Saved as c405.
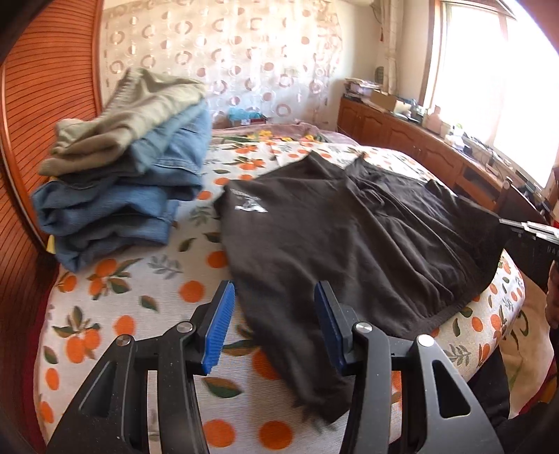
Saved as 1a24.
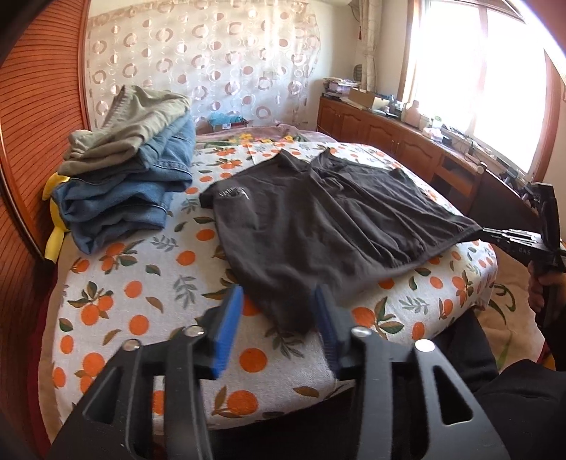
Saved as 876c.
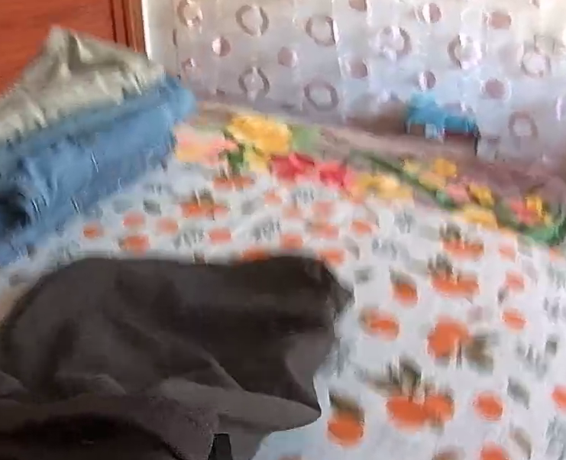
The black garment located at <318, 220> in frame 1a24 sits 25.0 cm from the camera.
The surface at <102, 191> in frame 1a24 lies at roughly 16.4 cm from the camera.
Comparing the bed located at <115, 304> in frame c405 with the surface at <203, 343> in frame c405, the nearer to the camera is the surface at <203, 343> in frame c405.
